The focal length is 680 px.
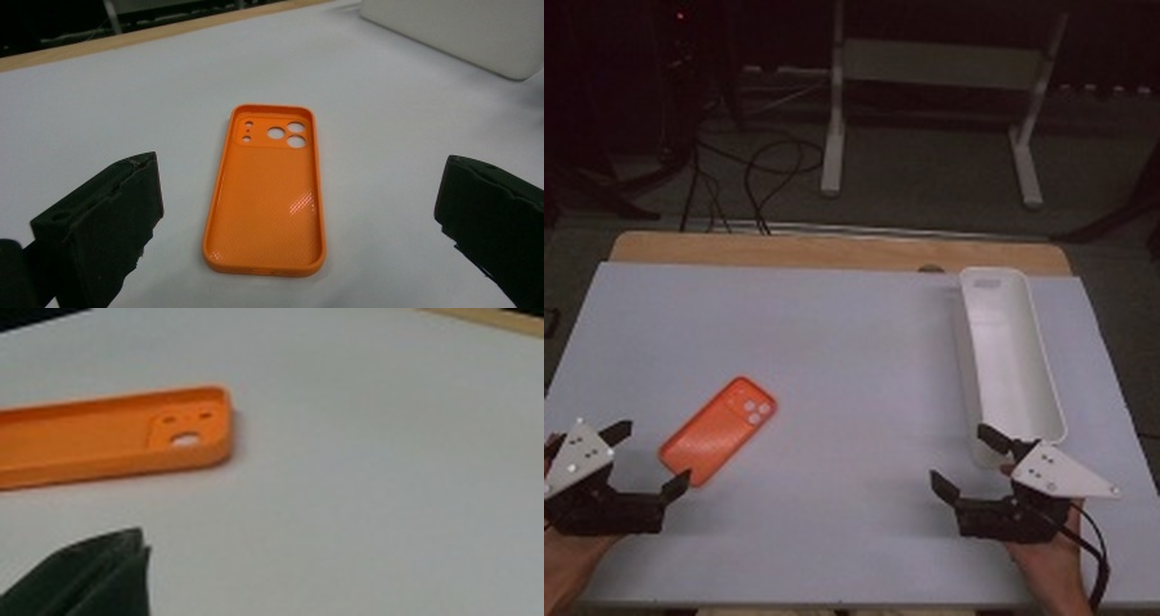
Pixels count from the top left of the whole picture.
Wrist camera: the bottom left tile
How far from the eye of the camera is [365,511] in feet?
0.978

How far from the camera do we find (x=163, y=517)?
12.27 inches

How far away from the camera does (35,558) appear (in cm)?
29.3

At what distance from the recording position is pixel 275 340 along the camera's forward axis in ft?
1.663

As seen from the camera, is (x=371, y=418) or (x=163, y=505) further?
(x=371, y=418)

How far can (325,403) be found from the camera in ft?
1.321

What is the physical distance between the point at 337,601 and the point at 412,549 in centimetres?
4.4

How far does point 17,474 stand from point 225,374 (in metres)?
0.157

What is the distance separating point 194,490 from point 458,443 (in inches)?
5.35

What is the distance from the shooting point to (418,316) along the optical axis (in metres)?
0.532

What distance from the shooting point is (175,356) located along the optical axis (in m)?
0.492

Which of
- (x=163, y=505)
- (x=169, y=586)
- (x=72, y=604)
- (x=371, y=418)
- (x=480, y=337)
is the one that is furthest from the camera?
(x=480, y=337)

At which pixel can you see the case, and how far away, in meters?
[79, 440], 0.385 meters

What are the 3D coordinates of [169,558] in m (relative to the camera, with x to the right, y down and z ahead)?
(-0.041, 0.040, 0.284)

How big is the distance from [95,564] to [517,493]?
0.826 ft

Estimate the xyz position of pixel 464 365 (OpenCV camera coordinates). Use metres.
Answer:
(0.126, -0.063, 0.436)

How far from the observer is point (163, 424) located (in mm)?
389

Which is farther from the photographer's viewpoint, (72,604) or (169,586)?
(169,586)
